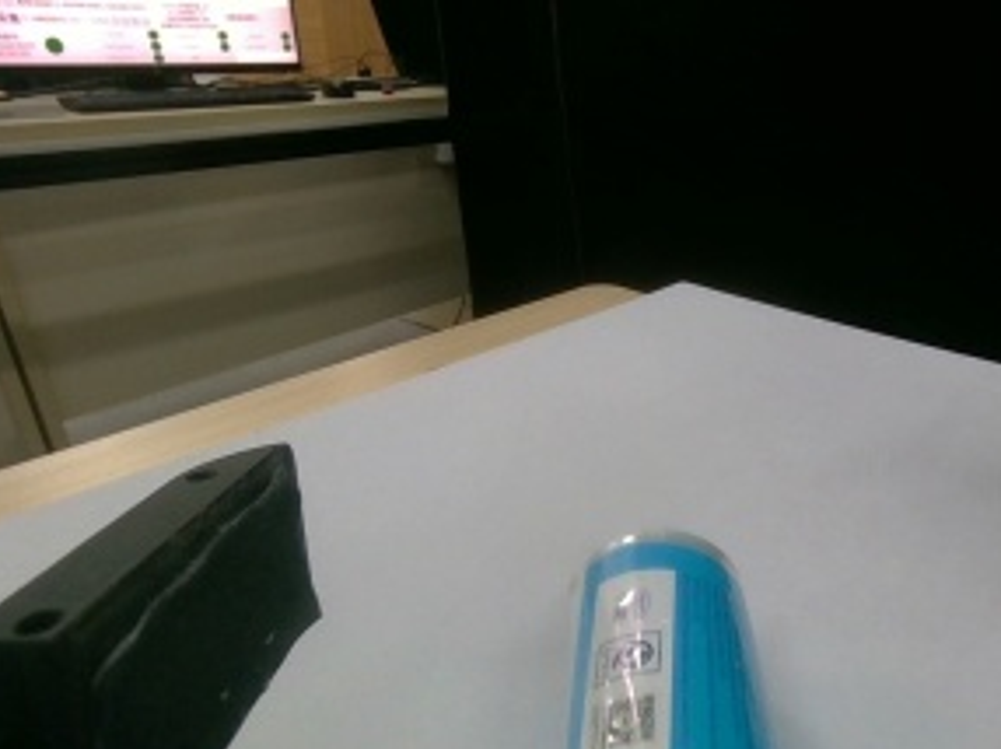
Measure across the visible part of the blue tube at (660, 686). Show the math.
True span ~ 4.9 cm
Edge pixels: (572, 686), (754, 686)
Span in pixels = 754 - 572 = 182 px
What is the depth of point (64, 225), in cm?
126.2
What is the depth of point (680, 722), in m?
0.18
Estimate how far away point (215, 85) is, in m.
1.66
